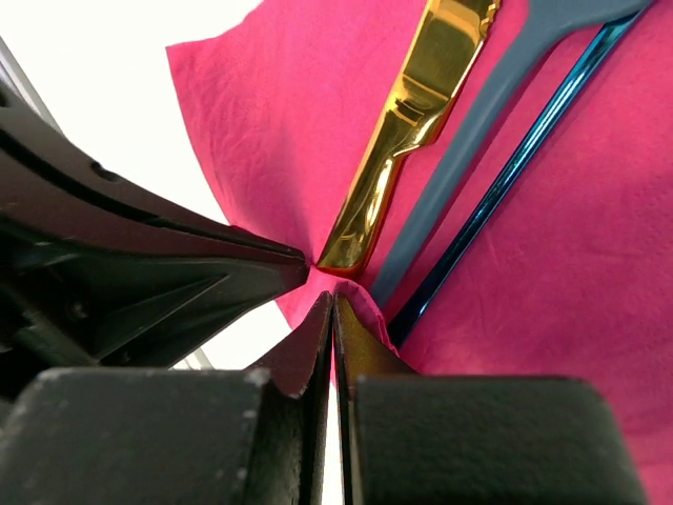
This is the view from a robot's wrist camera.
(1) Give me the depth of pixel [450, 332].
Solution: About 128 millimeters.
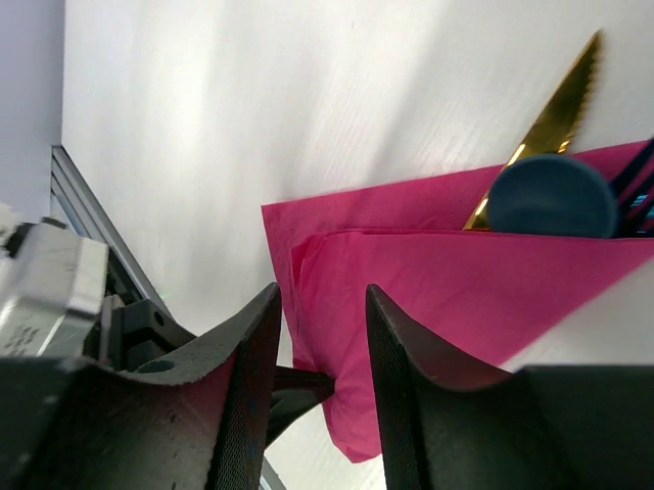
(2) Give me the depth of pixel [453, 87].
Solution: About 171 millimeters.
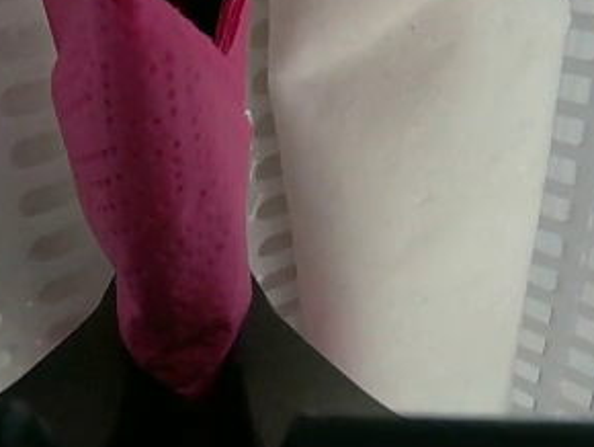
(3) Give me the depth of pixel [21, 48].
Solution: About 124 millimeters.
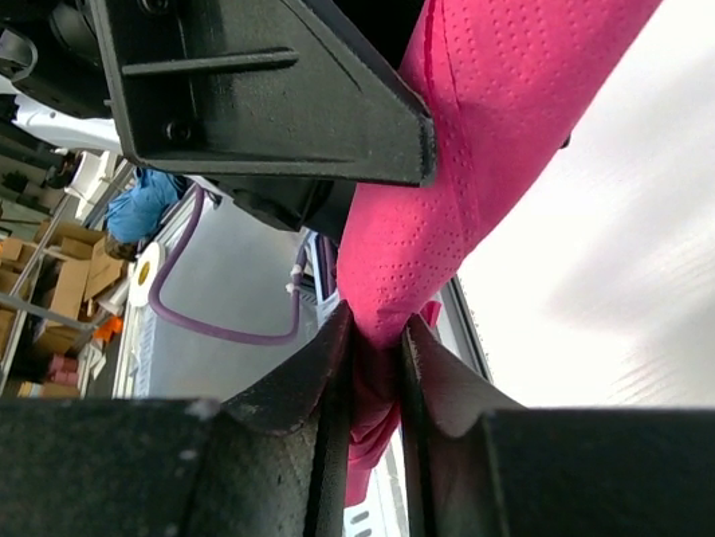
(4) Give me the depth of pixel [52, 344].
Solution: About 4097 millimeters.
